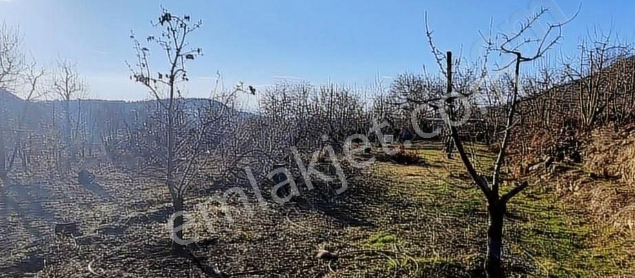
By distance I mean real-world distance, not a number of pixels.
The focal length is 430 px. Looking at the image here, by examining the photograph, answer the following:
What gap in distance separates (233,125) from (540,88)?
5.61 meters

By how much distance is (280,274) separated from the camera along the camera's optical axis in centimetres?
358

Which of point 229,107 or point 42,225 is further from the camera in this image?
point 229,107

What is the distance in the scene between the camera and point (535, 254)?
389cm

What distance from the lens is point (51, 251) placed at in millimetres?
4155

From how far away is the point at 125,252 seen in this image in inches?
161

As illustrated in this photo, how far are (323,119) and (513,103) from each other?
10.2 meters

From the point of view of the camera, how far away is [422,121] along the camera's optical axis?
10.1 m

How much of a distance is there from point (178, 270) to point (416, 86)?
8.05 metres

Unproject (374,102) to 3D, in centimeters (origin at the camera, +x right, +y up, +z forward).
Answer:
(211, 126, 1546)

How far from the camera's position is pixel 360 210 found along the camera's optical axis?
18.6 feet

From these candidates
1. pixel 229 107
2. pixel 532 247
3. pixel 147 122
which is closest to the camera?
pixel 532 247

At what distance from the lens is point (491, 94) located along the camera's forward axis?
506 cm

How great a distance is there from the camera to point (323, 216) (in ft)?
17.8

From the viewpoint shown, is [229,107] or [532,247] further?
[229,107]

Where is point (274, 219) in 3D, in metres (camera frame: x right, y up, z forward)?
(-0.50, -1.00, 5.29)

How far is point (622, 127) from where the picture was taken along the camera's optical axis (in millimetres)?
7708

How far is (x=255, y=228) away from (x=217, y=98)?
1816 millimetres

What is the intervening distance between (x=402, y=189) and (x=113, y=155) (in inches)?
320

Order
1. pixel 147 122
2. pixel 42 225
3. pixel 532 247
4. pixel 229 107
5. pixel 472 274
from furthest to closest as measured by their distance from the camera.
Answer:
pixel 147 122, pixel 229 107, pixel 42 225, pixel 532 247, pixel 472 274

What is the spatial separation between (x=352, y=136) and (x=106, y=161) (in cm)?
629

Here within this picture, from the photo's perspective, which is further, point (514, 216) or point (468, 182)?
point (468, 182)

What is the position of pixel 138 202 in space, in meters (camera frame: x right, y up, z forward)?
(-2.45, -0.91, 6.19)
